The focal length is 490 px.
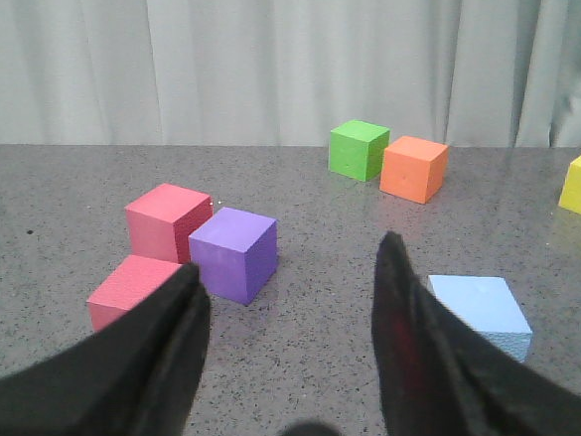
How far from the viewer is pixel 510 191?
63.6cm

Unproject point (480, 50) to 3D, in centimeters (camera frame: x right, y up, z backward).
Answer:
(26.6, 23.5, -66.9)

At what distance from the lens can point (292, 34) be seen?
2.278ft

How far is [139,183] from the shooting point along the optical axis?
66.8 cm

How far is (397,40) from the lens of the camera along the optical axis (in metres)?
0.684

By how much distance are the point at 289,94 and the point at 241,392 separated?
481 millimetres

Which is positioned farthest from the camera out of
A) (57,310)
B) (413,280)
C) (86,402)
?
(57,310)

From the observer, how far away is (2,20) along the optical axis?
0.702 metres

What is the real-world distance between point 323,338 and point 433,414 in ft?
1.137

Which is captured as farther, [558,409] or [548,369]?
[548,369]

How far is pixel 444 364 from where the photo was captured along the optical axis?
0.079m

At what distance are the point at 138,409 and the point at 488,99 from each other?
2.420ft

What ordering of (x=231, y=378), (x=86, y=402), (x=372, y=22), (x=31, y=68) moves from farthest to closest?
(x=31, y=68), (x=372, y=22), (x=231, y=378), (x=86, y=402)

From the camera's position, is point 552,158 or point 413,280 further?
point 552,158

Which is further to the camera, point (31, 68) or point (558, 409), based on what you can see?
point (31, 68)

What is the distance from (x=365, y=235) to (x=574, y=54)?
44.4 centimetres

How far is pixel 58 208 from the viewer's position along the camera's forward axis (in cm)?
61.4

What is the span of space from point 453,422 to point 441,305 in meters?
0.023

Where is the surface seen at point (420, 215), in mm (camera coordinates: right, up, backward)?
(158, 4, -589)

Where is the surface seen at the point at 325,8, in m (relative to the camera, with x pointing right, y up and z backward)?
(0.049, 0.297, -0.675)

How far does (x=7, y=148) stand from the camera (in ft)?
2.542

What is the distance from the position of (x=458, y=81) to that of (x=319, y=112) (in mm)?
208

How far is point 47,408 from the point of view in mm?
62
